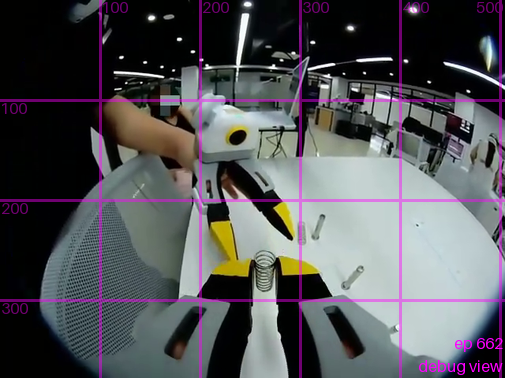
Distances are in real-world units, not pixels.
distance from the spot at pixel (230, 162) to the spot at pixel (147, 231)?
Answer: 188 mm
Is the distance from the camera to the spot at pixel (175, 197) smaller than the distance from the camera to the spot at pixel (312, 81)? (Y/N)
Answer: Y
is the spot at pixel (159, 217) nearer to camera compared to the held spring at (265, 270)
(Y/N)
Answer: N
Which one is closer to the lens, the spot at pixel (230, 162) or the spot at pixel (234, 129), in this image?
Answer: The spot at pixel (234, 129)
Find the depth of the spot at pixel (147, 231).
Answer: 231 mm
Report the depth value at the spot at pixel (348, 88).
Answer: 4944 mm
